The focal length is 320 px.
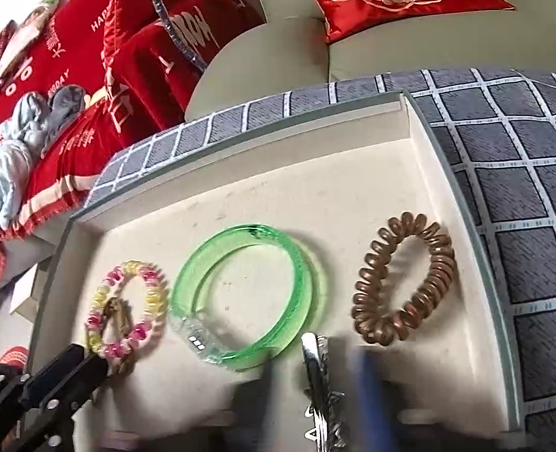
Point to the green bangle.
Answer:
(246, 297)

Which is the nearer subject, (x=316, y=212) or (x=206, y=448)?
(x=206, y=448)

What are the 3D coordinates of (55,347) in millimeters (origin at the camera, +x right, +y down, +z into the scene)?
(-184, 86, 200)

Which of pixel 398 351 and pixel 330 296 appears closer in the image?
pixel 398 351

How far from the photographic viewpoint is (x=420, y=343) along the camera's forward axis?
4.48 inches

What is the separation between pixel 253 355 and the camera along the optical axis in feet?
0.41

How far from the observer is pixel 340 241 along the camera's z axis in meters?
0.16

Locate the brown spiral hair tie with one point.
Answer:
(405, 281)

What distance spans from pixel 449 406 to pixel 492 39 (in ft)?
1.79

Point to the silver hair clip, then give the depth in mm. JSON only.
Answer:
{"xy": [321, 417], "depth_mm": 105}

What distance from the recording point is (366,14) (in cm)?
51.7

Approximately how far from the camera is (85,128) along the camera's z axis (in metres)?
0.88

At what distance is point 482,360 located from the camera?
0.09m

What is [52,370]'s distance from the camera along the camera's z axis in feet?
0.48

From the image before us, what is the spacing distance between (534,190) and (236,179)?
183 mm

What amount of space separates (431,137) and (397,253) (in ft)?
0.19

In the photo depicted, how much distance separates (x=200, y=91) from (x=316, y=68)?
0.21 m

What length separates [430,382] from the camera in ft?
0.34

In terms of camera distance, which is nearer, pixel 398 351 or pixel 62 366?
pixel 398 351

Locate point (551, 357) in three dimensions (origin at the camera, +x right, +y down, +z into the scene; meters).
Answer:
(0.110, 0.049, 0.086)
